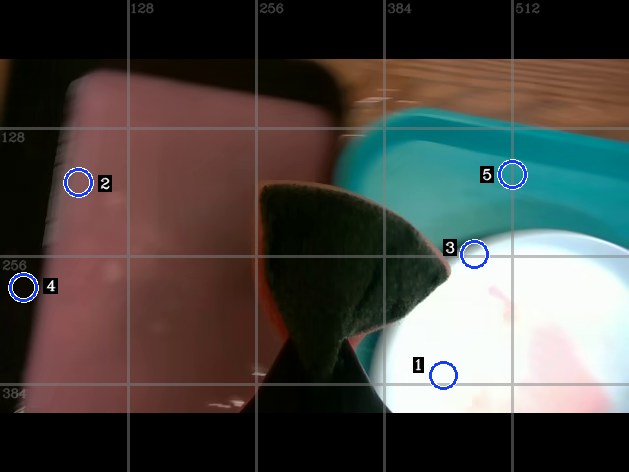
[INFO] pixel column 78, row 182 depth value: 0.208 meters
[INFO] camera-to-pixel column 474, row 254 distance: 0.191 meters
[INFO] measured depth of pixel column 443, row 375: 0.195 meters
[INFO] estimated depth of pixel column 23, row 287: 0.208 meters
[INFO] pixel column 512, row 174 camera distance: 0.196 meters
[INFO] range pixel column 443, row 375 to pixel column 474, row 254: 0.076 meters
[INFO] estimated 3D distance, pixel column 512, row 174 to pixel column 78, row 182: 0.278 meters
